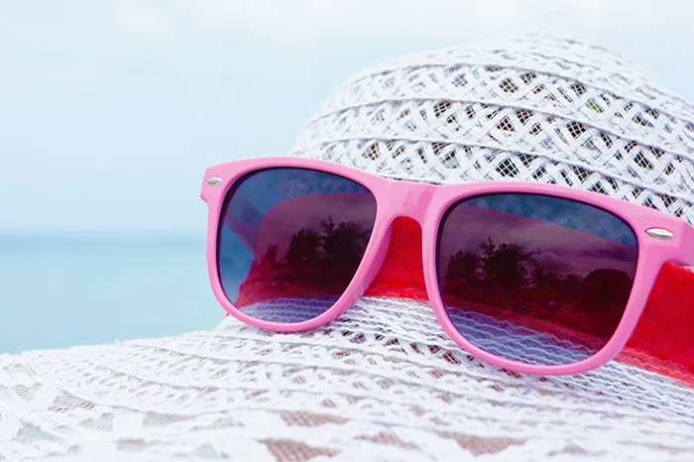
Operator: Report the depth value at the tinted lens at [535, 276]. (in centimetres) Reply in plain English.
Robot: The tinted lens at [535, 276] sits 21.8 cm from the camera.
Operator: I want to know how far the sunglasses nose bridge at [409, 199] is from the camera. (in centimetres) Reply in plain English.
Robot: Looking through the camera, the sunglasses nose bridge at [409, 199] is about 22.9 cm away.
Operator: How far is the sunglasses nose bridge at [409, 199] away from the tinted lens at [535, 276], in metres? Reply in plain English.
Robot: Between the sunglasses nose bridge at [409, 199] and the tinted lens at [535, 276], the distance is 0.039 m.
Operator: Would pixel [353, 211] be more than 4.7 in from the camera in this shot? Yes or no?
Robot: Yes.
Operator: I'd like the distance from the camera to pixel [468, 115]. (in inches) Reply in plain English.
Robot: Pixel [468, 115] is at a depth of 9.4 in.
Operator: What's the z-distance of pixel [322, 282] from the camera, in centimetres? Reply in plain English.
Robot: Looking through the camera, pixel [322, 282] is about 24.2 cm away.
